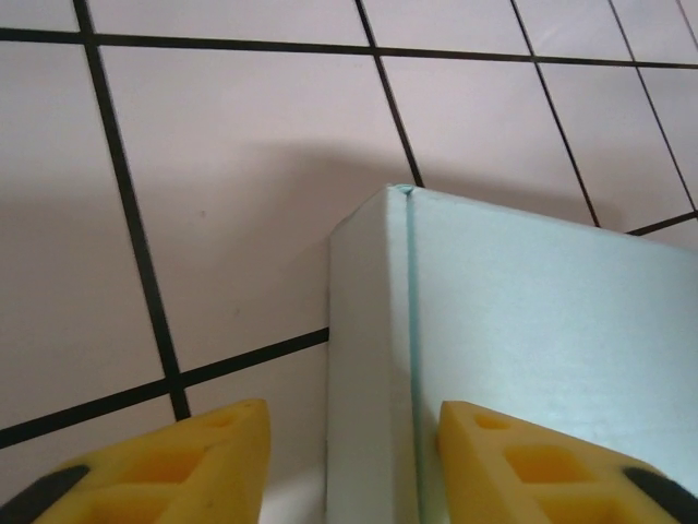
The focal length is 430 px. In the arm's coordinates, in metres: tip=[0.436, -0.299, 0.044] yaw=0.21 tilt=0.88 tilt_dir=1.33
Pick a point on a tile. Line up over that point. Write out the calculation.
Tile: at (73, 316)
Going straight down, the gripper lands at: (296, 416)
Offset right in the image ≈ -0.058 m
Offset up in the image ≈ 0.024 m
Image right, in the arm's axes = (cos(yaw), sin(yaw)) = (cos(0.21), sin(0.21)) = (0.978, 0.208)
Image up, in the arm's axes = (-sin(yaw), cos(yaw)) = (-0.208, 0.978)
Move = offset right × image right + offset up × image up = -0.058 × (0.978, 0.208) + 0.024 × (-0.208, 0.978) = (-0.062, 0.011) m
New position = tip + move = (0.436, -0.299) + (-0.062, 0.011) = (0.374, -0.288) m
Length of the move = √((-0.062)² + 0.011²) = 0.063 m
Lined up to begin with (within 0.02 m)? 0.063 ≥ 0.02, so no
